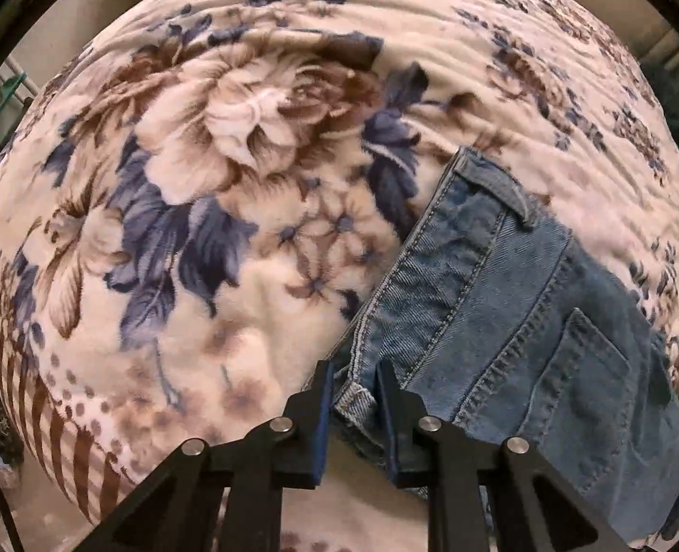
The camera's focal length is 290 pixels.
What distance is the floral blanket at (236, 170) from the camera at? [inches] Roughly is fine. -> I'd say 7 inches.
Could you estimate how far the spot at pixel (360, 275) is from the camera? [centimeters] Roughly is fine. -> It's roughly 16 centimeters from the lens.
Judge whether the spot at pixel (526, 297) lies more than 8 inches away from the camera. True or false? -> false
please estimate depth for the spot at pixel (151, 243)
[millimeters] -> Depth: 153 millimeters.
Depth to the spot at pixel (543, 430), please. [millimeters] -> 126 millimeters from the camera.
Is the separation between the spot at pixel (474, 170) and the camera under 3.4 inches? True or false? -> false
